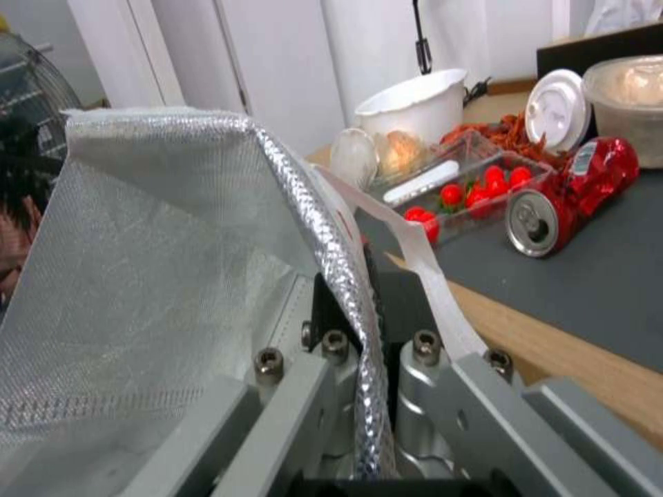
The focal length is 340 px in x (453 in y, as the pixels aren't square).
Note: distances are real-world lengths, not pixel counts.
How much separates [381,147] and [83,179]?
50.2 centimetres

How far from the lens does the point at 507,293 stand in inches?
12.11

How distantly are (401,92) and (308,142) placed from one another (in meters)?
0.66

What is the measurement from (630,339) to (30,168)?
1.38 m

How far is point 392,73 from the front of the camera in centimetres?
116.8

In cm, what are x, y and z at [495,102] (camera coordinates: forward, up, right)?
(79.6, 26.2, 39.0)

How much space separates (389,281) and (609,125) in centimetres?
40.2

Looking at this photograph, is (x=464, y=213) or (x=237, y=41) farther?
(x=237, y=41)

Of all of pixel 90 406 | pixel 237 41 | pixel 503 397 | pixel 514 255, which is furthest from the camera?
pixel 237 41

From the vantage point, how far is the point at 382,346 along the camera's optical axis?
10.2 cm

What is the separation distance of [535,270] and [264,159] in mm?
292

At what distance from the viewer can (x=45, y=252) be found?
15.5cm

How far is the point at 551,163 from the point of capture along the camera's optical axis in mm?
442

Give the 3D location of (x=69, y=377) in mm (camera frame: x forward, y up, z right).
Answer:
(158, -46, -125)

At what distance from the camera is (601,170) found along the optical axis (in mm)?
335

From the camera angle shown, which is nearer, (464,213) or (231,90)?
(464,213)

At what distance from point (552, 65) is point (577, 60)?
0.146 ft

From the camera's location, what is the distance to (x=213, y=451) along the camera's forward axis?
2.66 inches

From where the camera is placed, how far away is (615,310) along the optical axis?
25.6 centimetres

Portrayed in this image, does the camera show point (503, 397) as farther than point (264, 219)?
No

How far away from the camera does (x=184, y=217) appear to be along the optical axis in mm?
170

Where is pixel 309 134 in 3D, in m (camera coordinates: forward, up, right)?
(1.373, 0.349, -0.091)

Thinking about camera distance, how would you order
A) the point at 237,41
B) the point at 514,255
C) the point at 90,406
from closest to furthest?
the point at 90,406
the point at 514,255
the point at 237,41
